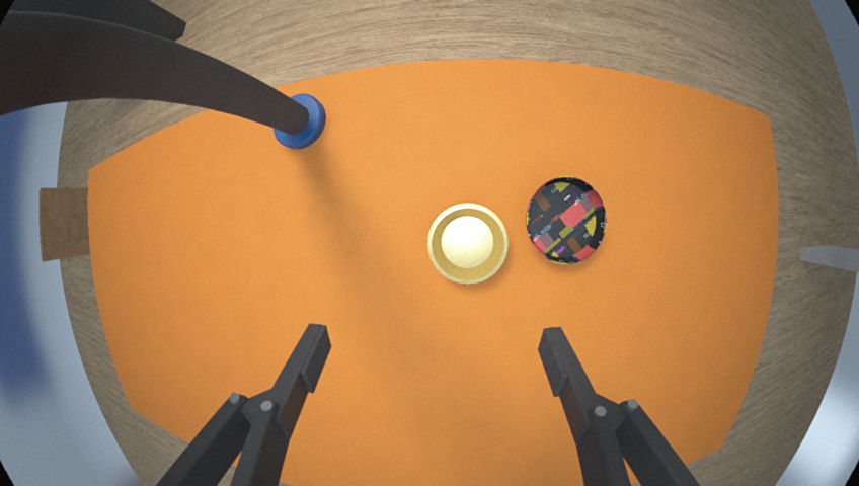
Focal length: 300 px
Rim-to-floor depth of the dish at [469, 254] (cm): 2.2
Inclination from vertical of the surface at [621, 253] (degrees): 90
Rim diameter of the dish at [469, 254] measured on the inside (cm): 9.6
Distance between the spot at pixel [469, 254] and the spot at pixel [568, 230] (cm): 14.9
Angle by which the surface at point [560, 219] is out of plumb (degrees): 90
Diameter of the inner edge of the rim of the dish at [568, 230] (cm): 11.8
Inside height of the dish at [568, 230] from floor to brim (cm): 2.3
